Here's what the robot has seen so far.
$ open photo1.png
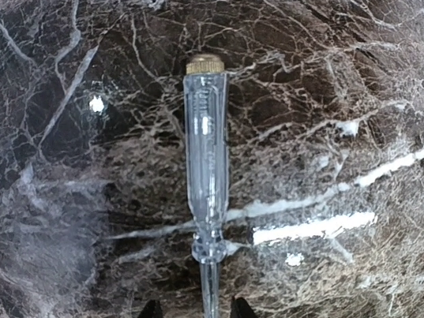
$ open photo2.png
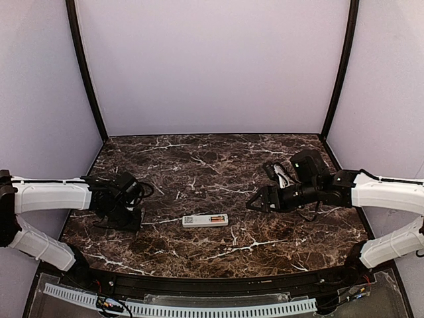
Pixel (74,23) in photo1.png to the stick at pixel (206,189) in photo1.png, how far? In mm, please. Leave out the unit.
82
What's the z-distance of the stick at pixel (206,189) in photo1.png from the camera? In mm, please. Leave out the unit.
92
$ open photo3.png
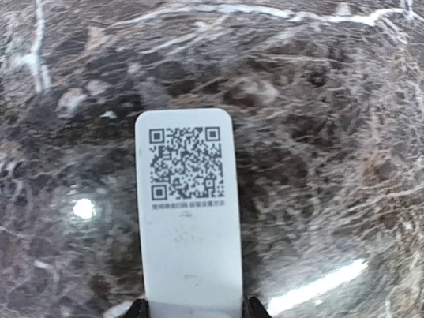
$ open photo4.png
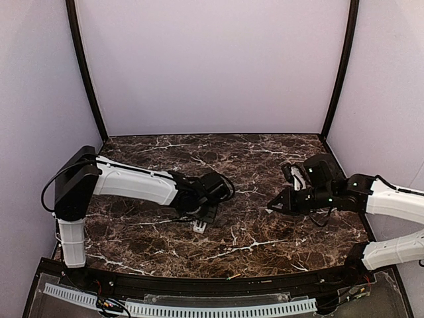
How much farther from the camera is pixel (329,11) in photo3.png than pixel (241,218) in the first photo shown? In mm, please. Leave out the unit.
22
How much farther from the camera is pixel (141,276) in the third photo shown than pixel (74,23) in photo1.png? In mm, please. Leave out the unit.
21
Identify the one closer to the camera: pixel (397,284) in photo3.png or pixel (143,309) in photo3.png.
pixel (143,309) in photo3.png
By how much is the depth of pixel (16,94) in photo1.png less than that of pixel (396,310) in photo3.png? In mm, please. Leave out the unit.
20
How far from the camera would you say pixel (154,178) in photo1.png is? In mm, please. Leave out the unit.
100
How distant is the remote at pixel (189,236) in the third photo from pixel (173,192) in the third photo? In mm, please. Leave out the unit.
16
